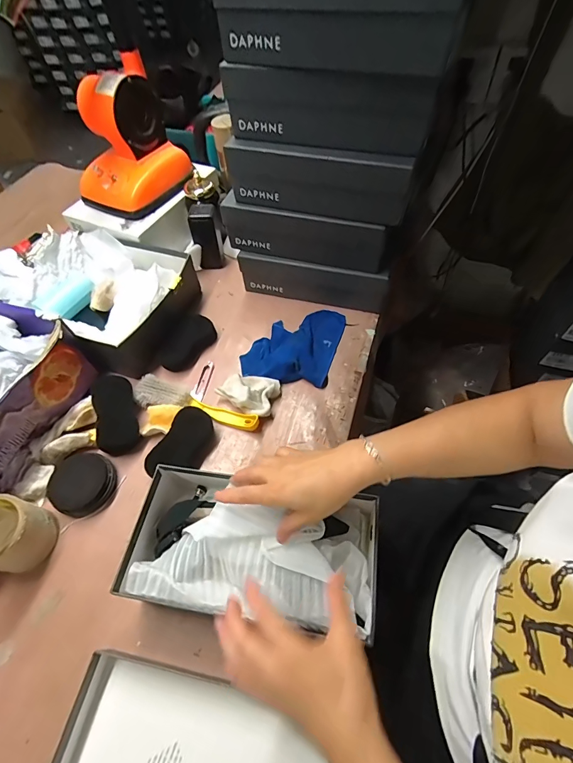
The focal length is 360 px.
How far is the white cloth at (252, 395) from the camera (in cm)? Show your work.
Edges: (216, 388), (274, 400)
Real size across the line of sight ≈ 10.3 cm
Size in the image = √((274 - 216)² + (400 - 388)²) = 59 px
Distance = focal length × real size / size in the image = 360 × 10.3 / 59 = 62.8 cm
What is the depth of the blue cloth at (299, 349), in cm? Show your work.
Edges: (240, 356), (334, 356)
Real size across the line of sight ≈ 18.1 cm
Size in the image = 334 - 240 = 94 px
Distance = focal length × real size / size in the image = 360 × 18.1 / 94 = 69.3 cm
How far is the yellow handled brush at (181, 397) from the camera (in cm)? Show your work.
Edges: (134, 383), (256, 430)
Real size across the line of sight ≈ 22.6 cm
Size in the image = √((256 - 134)² + (430 - 383)²) = 131 px
Distance = focal length × real size / size in the image = 360 × 22.6 / 131 = 62.1 cm
